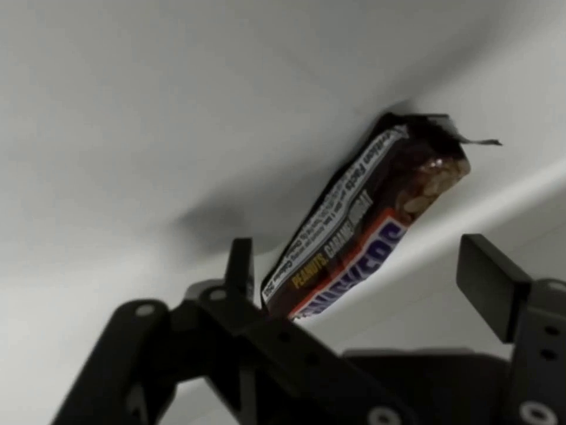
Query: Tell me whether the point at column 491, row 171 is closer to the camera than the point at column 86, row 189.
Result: No
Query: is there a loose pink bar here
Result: No
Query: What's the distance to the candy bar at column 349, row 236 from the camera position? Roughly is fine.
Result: Approx. 6 inches
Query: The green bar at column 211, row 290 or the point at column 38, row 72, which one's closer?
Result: This image doesn't seem to have a green bar in it.
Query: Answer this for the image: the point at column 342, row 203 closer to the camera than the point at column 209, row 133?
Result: No
